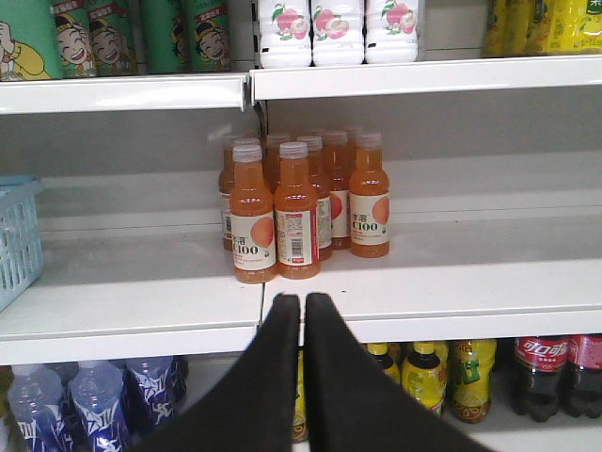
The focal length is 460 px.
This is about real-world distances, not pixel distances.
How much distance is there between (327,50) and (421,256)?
0.362 metres

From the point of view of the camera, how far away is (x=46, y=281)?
2.339 feet

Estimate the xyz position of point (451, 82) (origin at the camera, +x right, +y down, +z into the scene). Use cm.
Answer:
(15.7, -13.4, 48.0)

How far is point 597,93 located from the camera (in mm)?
834

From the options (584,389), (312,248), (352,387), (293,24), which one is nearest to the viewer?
(352,387)

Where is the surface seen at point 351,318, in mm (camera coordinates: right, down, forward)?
(66, 132, 576)

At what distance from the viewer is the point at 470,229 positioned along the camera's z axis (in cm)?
85.3

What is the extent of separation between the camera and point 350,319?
0.575 metres

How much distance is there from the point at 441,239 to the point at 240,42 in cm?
48.6

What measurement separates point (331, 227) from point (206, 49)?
34.4 centimetres

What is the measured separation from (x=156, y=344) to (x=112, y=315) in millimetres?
80

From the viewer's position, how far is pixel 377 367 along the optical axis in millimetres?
83

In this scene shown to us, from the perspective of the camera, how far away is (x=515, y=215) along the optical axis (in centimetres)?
89.6

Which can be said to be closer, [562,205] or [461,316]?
[461,316]

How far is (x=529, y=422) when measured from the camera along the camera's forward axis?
793 mm

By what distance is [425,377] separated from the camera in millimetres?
678

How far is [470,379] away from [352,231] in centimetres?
31.3

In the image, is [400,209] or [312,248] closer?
[312,248]

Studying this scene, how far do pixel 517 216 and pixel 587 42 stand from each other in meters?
0.405

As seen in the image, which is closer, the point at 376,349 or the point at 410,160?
the point at 376,349

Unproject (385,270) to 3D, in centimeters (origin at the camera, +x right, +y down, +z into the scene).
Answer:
(13.1, 8.8, 70.0)

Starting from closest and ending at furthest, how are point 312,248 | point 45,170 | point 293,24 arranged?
point 293,24 → point 312,248 → point 45,170

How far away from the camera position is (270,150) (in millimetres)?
694
